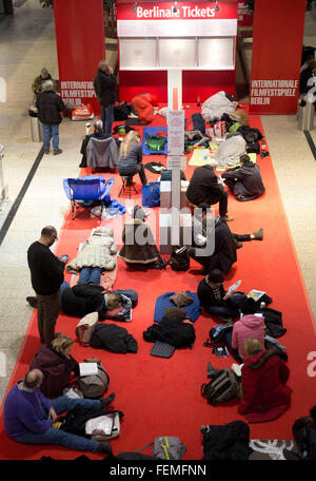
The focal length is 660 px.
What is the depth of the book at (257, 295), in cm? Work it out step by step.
Opposite edges: (246, 294), (265, 294)
Real span ~ 26.4 cm
Span in pixels = 265 - 246 = 19 px
Distance from the camera = focal length * real span / span in pixels = 660 * 26.4 / 19 = 917.1 cm
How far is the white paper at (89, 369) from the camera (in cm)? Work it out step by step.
Opposite edges: (79, 369), (98, 369)
Real span ~ 22.0 cm
Span in pixels = 98 - 79 = 19 px
Distance from the camera = focal length * real span / span in pixels = 660 * 22.0 / 19 = 764.2 cm
